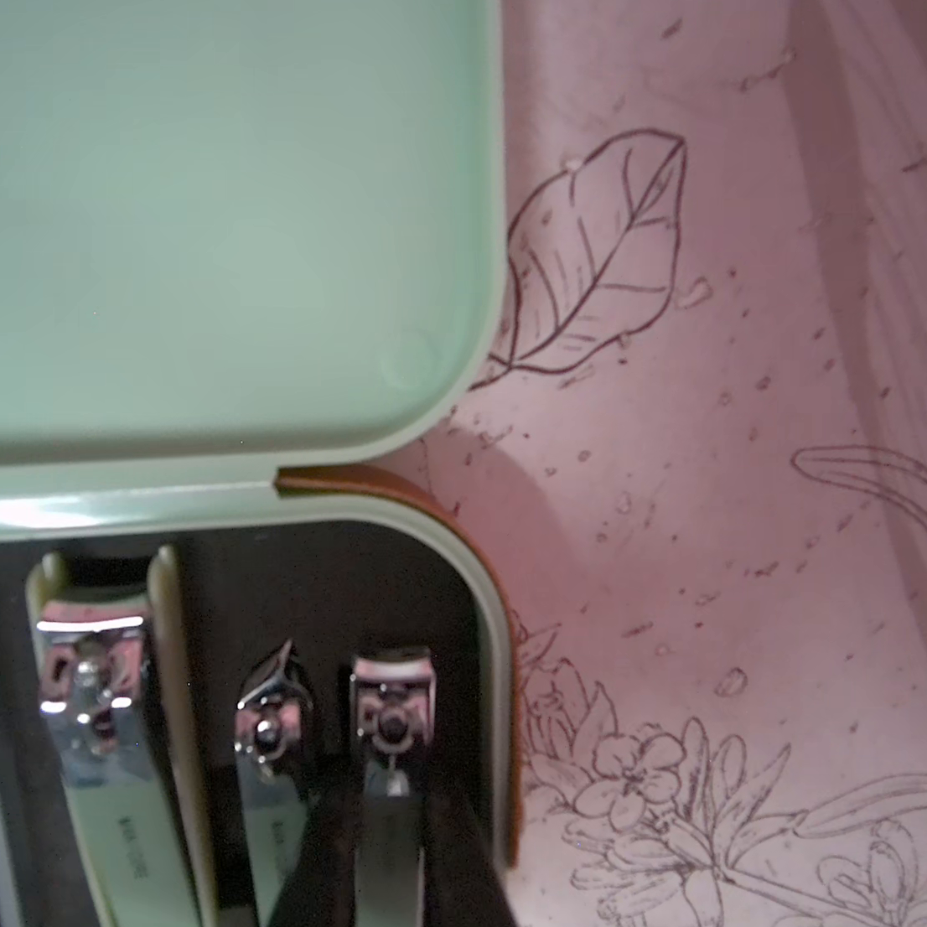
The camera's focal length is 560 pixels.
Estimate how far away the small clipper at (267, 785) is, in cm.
8.1
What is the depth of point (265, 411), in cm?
8.8
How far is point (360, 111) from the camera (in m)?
0.08
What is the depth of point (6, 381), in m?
0.08
